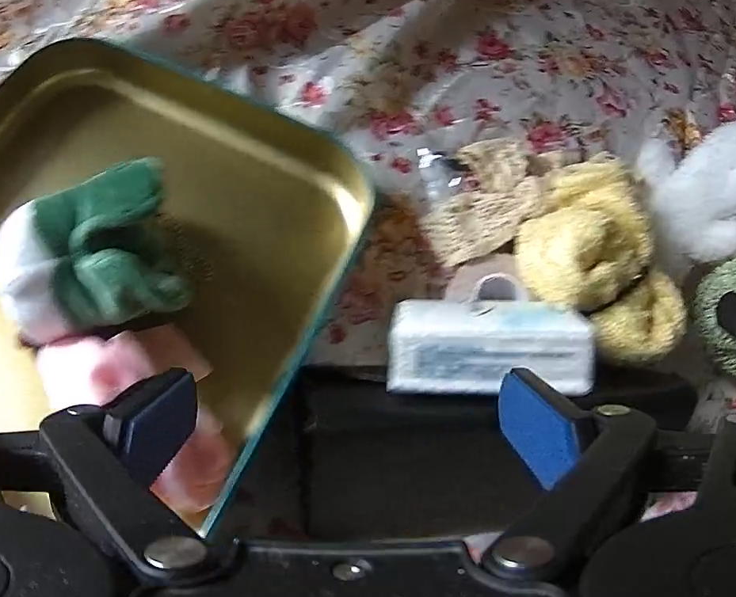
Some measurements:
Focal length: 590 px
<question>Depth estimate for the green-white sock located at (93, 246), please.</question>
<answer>8.1 inches</answer>
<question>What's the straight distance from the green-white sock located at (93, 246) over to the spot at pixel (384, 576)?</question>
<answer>7.3 inches</answer>
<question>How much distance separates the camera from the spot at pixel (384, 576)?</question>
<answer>2.4 inches</answer>
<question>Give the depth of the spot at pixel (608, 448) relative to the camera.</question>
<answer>3.4 inches</answer>
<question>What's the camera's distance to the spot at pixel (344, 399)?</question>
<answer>8.4 inches</answer>
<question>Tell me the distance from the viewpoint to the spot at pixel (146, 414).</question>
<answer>4.2 inches</answer>
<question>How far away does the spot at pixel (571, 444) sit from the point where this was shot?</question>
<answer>3.9 inches</answer>
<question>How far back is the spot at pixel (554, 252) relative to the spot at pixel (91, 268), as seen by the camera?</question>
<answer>1.5 inches</answer>
